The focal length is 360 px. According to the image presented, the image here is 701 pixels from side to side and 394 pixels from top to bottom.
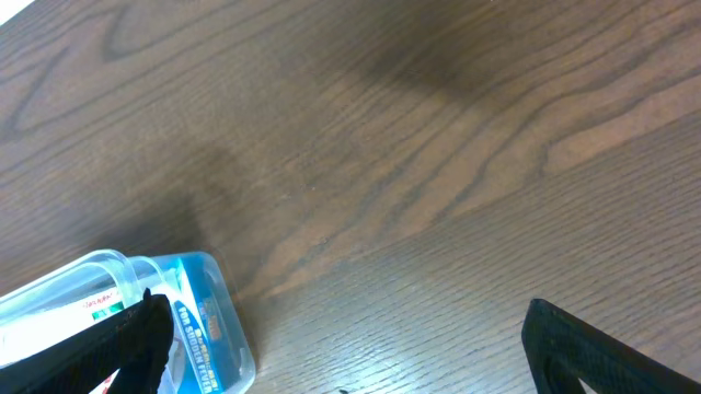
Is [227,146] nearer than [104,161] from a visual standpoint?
Yes

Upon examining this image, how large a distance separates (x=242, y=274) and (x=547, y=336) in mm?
235

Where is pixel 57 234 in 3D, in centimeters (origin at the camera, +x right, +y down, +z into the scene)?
(-26.7, 3.6, 32.3)

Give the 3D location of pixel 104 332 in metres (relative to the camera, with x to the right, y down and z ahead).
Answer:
(-0.049, 0.028, 0.071)

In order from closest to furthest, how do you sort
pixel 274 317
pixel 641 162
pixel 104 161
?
pixel 641 162
pixel 274 317
pixel 104 161

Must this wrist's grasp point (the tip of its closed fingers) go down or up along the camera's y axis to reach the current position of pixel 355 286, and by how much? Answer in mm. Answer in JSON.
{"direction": "down", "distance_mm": 31}

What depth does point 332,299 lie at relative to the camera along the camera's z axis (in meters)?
0.26

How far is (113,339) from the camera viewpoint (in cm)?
7.2

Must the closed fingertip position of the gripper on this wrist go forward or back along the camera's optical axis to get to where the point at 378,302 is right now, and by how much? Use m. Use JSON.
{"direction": "forward", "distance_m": 0.159}

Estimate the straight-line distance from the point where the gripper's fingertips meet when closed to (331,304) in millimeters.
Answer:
173

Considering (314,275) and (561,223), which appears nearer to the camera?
(561,223)

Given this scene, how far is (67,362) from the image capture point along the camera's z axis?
0.201 ft

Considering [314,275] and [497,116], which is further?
[314,275]

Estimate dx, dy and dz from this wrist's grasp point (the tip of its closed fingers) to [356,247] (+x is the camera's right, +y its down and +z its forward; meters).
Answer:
(0.007, 0.003, 0.163)

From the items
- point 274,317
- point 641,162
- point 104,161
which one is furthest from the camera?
point 104,161

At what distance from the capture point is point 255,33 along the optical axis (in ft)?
0.92

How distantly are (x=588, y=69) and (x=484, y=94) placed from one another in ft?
0.21

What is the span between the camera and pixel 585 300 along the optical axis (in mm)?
223

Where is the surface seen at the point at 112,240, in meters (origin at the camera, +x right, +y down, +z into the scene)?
(-0.206, 0.039, 0.309)

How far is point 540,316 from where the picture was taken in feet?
0.29

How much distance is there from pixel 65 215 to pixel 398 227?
0.993ft

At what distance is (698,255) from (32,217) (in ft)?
1.71

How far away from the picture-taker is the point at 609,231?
0.724ft

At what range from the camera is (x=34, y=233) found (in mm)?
330

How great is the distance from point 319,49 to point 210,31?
3.84 inches

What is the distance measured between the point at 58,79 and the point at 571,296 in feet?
1.50

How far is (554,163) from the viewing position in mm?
229
